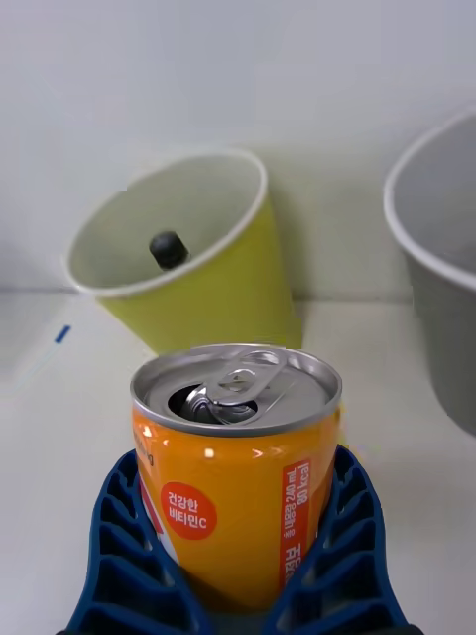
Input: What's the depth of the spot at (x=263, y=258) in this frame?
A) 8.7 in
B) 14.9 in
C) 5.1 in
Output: B
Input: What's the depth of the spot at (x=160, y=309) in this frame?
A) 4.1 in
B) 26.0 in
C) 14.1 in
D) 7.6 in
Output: C
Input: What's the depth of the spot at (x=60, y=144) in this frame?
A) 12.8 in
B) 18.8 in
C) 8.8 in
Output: B
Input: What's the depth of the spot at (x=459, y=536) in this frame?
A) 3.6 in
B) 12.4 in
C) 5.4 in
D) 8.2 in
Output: B
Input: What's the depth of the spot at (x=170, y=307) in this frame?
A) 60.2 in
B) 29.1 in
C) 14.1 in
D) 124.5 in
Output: C
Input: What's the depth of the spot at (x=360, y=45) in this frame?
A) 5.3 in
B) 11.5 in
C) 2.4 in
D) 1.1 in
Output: B
